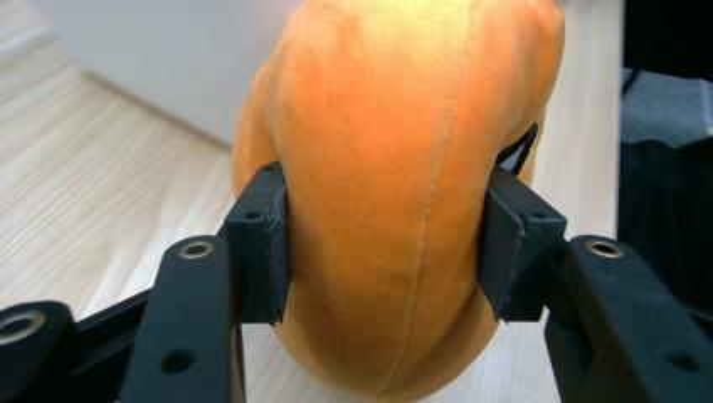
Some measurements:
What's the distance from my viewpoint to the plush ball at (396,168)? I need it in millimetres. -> 79 millimetres
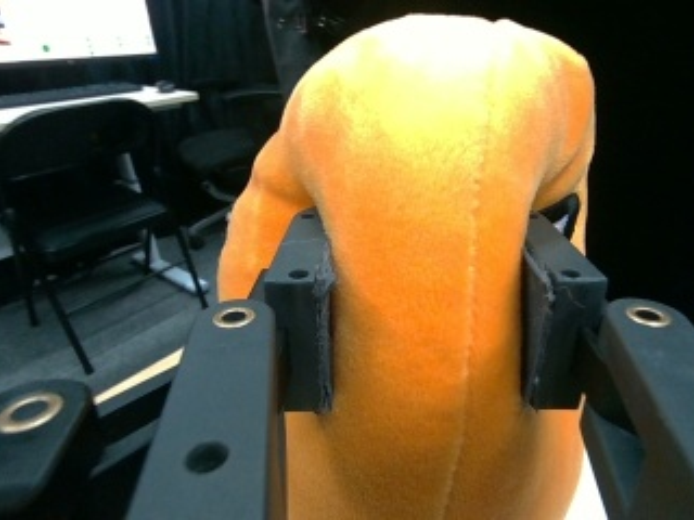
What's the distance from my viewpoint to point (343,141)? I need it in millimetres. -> 85 millimetres
